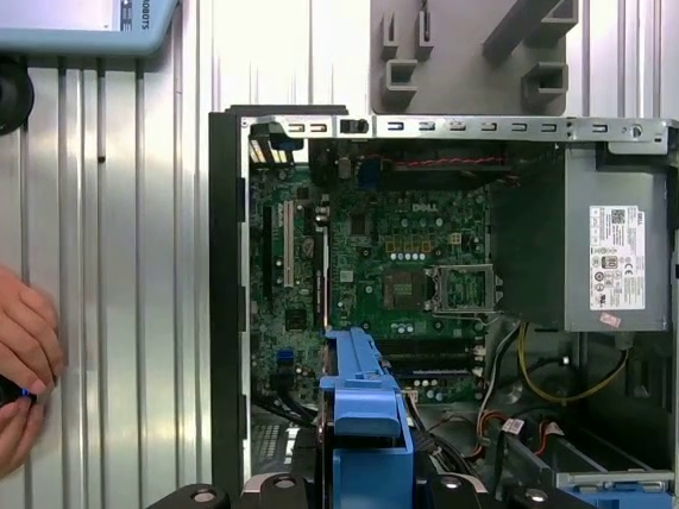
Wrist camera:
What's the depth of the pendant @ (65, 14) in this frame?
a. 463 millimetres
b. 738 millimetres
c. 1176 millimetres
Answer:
a
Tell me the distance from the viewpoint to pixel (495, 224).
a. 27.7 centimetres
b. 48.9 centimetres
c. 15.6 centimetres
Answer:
b
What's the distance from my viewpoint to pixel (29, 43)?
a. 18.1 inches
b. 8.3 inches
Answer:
a
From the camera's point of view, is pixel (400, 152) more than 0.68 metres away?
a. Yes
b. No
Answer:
b
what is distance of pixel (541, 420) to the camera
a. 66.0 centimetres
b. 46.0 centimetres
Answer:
b
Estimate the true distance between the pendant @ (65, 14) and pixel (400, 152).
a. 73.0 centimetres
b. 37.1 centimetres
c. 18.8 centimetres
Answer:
b
